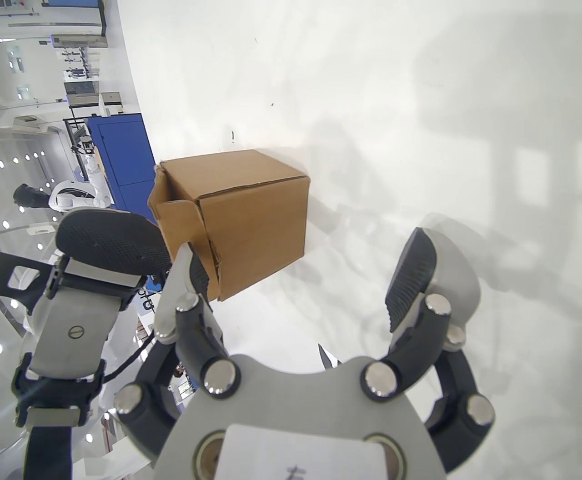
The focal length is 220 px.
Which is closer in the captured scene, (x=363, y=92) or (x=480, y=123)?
(x=480, y=123)

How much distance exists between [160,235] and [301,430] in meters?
0.125

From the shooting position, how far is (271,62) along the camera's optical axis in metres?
0.155

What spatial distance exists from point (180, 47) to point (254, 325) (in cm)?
41.7

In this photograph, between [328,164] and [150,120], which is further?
[150,120]

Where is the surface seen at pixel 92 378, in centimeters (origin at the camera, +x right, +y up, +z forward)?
(-13.9, -9.8, 13.1)

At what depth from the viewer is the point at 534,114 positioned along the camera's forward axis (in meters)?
0.073

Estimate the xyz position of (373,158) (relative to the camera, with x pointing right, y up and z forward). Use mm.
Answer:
(43, 42, 124)

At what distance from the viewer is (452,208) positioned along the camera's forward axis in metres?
0.103

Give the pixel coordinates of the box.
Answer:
(245,213)

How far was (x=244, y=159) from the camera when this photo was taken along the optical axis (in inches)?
6.61

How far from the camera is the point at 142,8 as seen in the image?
1.025 ft

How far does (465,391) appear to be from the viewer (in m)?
0.066

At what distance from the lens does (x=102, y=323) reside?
138mm

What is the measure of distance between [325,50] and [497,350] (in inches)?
7.42

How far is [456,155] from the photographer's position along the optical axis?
95 millimetres

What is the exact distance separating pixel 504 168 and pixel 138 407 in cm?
15.3

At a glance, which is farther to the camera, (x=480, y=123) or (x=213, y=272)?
(x=213, y=272)
